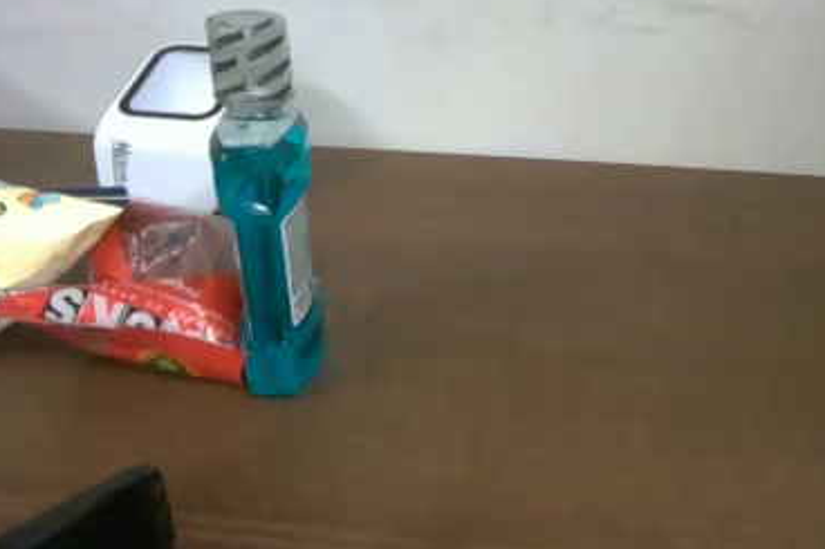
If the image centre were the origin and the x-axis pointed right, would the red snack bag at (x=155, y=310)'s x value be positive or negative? negative
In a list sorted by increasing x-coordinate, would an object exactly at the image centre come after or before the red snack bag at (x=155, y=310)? after
